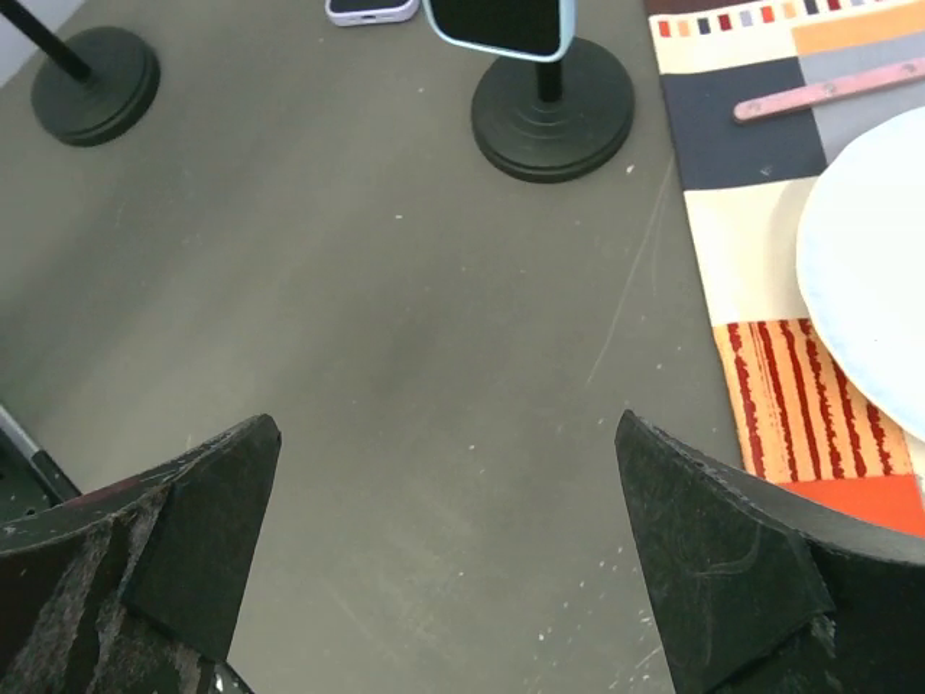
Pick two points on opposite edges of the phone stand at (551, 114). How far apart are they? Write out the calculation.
True span ~ 11.0 cm
Endpoints: (474, 134), (634, 94)
Span in pixels = sqrt((634 - 474)**2 + (134 - 94)**2) = 165 px
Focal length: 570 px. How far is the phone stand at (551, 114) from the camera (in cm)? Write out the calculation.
Depth = focal length * true span / span in pixels = 570 * 11.0 / 165 = 38.0 cm
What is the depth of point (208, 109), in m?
0.46
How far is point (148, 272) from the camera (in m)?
0.42
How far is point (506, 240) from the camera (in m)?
0.38
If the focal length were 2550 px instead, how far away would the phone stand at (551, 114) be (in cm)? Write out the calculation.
Depth = focal length * true span / span in pixels = 2550 * 11.0 / 165 = 170.0 cm
